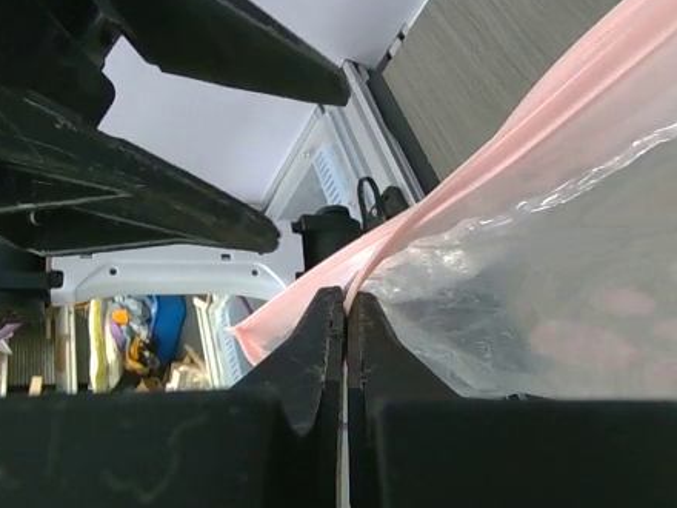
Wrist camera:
Q1. Between pixel (x=159, y=334) and pixel (x=342, y=105), what's closest to the camera?
A1. Pretty sure it's pixel (x=342, y=105).

Q2. depth from camera for pixel (x=100, y=5)
A2. Estimated at 17.2cm.

Q3. Estimate, in the real 3D scene, the distance from pixel (x=66, y=71) to pixel (x=379, y=111).
A3. About 56.4cm apart.

Q4. Tell me which of pixel (x=77, y=122) and pixel (x=379, y=111) sits nearer to the lens.
A4. Pixel (x=77, y=122).

Q5. Depth to pixel (x=66, y=71), please.
A5. The depth is 18.2cm.

Q6. Give the depth of pixel (x=662, y=374) relative to the camera.
A6. It's 37.3cm away.

